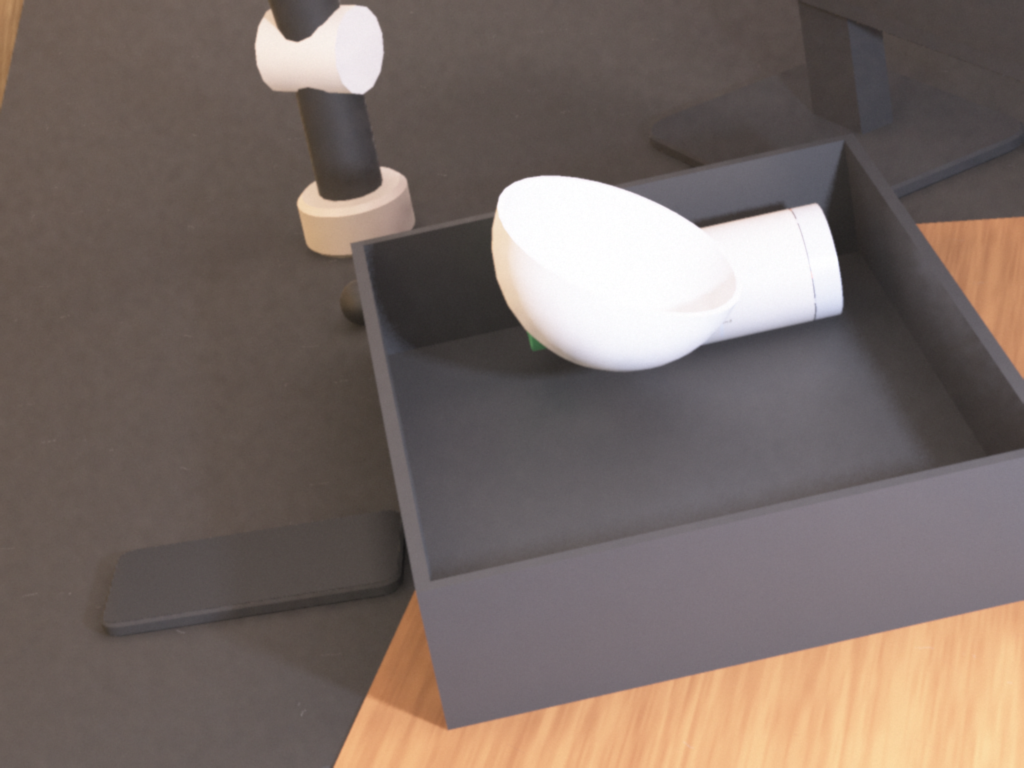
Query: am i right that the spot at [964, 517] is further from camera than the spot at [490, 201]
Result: No
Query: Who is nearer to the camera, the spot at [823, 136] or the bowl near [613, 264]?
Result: The bowl near [613, 264]
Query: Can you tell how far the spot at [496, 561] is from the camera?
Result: 1.32 m
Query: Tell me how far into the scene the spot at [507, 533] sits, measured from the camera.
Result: 1.34 m
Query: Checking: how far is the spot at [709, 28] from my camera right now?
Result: 1.95 m
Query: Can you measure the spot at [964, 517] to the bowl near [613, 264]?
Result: 0.33 m
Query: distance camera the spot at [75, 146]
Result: 1.97 m
